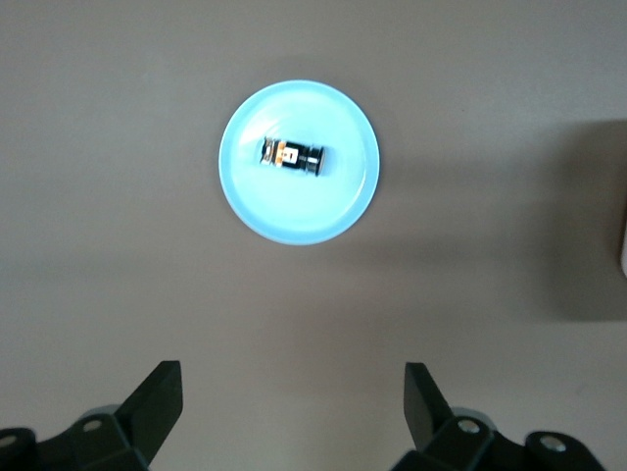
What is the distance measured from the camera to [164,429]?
13.4cm

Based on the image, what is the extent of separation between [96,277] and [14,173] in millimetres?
157

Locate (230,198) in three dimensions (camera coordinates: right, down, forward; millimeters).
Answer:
(-101, -48, 447)

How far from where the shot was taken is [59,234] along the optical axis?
478 mm

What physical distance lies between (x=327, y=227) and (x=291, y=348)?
0.579 feet

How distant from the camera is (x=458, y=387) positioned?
0.528m

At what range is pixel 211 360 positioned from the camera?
20.44 inches

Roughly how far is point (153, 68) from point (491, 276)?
1.584 feet

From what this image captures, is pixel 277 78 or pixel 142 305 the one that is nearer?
pixel 277 78

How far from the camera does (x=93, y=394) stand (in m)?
0.533

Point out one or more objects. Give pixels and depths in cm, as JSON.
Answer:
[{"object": "switch", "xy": [291, 154], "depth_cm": 41.6}]

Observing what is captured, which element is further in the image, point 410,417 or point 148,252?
point 148,252

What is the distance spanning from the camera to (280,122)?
0.439 meters

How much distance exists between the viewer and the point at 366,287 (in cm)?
49.3

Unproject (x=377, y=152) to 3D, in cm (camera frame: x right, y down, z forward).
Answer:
(7.0, -10.0, 43.5)

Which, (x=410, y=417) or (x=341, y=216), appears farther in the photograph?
(x=341, y=216)

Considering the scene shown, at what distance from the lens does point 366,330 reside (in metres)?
0.507

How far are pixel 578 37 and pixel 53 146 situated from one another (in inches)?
24.46
